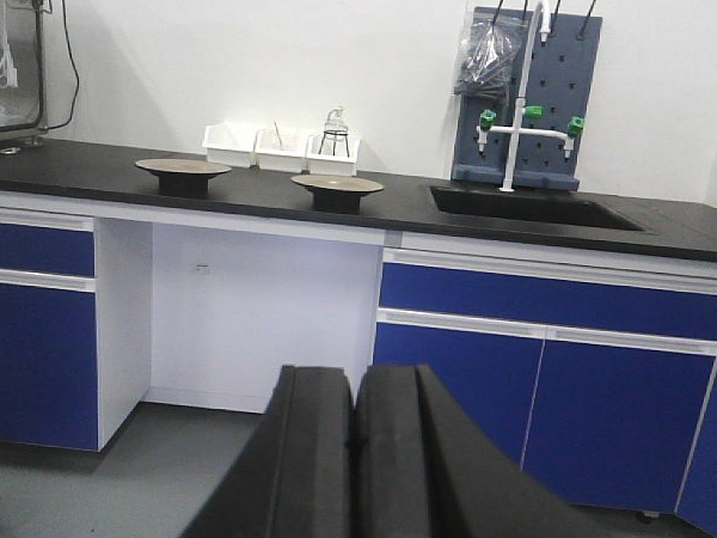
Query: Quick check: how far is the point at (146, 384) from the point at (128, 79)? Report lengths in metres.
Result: 1.02
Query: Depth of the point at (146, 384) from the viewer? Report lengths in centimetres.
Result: 186
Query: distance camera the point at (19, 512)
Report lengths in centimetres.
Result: 142
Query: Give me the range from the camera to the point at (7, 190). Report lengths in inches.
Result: 52
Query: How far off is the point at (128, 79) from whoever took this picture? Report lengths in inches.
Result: 78
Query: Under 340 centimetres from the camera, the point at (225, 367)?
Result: yes
